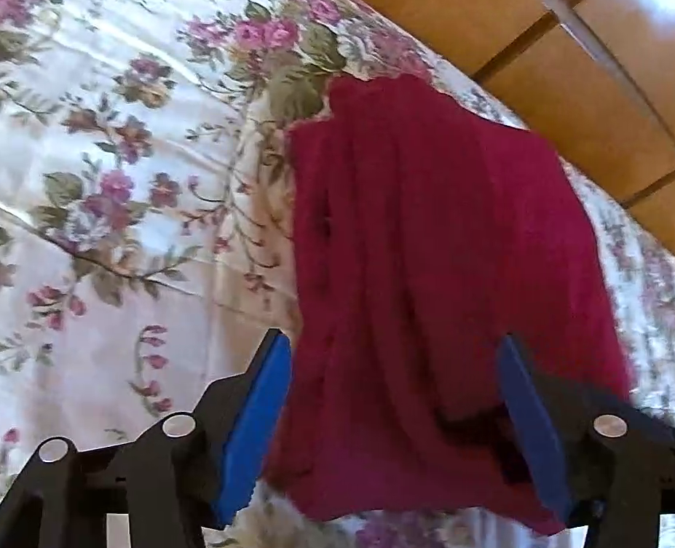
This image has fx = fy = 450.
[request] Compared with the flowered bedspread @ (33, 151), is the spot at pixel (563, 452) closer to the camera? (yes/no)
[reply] yes
